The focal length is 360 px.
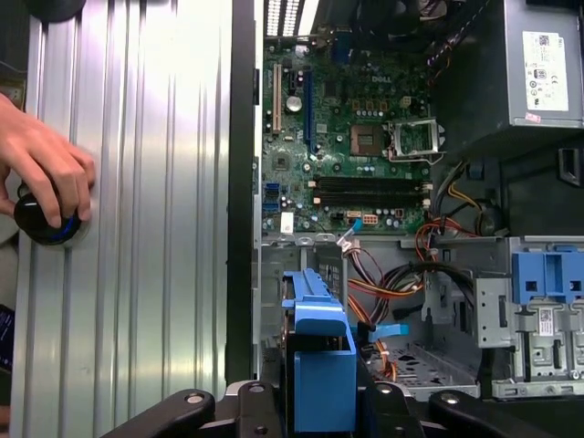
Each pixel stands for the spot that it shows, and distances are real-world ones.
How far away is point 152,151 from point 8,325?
14.64 inches

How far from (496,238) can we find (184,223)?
351 mm

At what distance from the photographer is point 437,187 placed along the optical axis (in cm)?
48.0

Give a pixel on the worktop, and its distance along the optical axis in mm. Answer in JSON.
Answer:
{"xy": [138, 274], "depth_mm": 448}

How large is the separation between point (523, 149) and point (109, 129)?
0.503 meters

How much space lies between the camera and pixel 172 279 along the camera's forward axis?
0.451m

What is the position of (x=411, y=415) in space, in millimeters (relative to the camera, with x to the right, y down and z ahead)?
(34, 56, 104)

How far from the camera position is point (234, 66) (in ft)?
0.974

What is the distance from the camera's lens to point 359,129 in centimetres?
46.8

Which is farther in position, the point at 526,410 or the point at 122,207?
the point at 122,207

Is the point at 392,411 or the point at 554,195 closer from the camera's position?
the point at 392,411

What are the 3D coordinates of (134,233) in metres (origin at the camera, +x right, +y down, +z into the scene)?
(-0.198, 0.012, 0.451)

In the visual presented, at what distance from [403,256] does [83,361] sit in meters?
0.420

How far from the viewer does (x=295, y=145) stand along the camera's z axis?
1.508ft

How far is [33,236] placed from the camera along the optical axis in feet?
1.326

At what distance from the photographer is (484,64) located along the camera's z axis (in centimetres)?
37.4

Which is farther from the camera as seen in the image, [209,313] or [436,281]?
[209,313]

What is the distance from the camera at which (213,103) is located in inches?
18.55

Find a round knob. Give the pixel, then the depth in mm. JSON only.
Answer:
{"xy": [41, 224], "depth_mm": 390}
